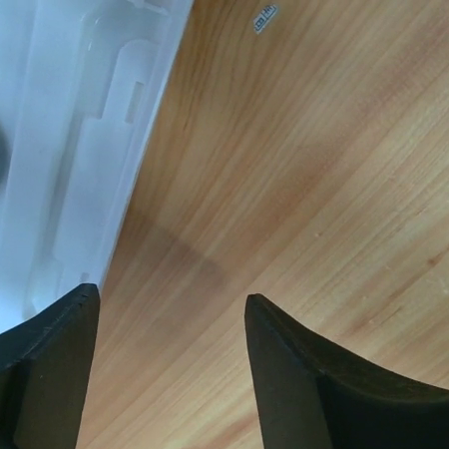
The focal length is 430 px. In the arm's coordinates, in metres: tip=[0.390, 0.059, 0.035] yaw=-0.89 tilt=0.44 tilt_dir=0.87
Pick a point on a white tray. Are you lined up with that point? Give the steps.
White tray: pixel (42, 150)
Going straight down, the gripper lands at: (177, 267)
Offset right in the image ~ -0.047 m
Offset up in the image ~ 0.046 m
Image right, in the arm's axes = (cos(yaw), sin(yaw)) = (cos(-0.89), sin(-0.89)) = (0.629, -0.777)
Image up, in the arm's axes = (-sin(yaw), cos(yaw)) = (0.777, 0.629)
Move = offset right * image right + offset up * image up = -0.047 * (0.629, -0.777) + 0.046 * (0.777, 0.629) = (0.006, 0.065) m
New position = tip + move = (0.390, 0.059) + (0.006, 0.065) = (0.396, 0.124) m
Length of the move = sqrt(0.006**2 + 0.065**2) = 0.065 m
Lined up (within 0.02 m)? 0.065 >= 0.02, so no
